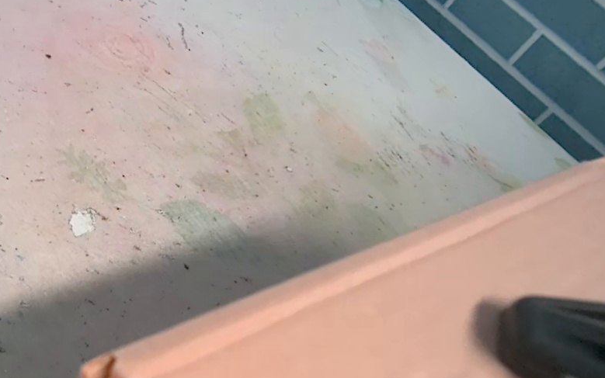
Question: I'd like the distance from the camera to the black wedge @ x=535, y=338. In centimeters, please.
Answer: 9.1 centimeters

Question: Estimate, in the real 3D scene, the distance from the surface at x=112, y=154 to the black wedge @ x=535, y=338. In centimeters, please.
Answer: 19.6 centimeters

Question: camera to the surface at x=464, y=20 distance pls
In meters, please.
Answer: 0.742 meters

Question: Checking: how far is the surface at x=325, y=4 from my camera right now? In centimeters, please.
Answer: 56.1 centimeters

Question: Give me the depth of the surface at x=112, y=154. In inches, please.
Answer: 9.5 inches

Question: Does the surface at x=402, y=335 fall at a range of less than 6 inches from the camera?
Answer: yes

